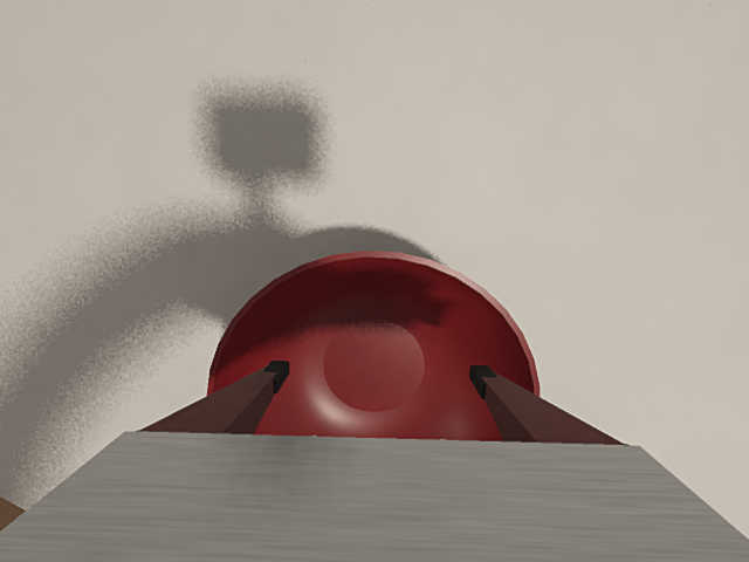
pixel (338, 275) relative to the jaws, all three axes please
Answer in inches.
left 0.9 inches / up 1.7 inches / forward 1.2 inches

Pixel (122, 34) — how much sideways and how much up or down to line up? Answer in inches.
left 5.9 inches / up 7.1 inches

The gripper tips — how far from pixel (13, 46)? Answer in inches.
11.2 inches

How far is the fingertip position from the bowl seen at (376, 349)? Answer in inches.
2.4 inches

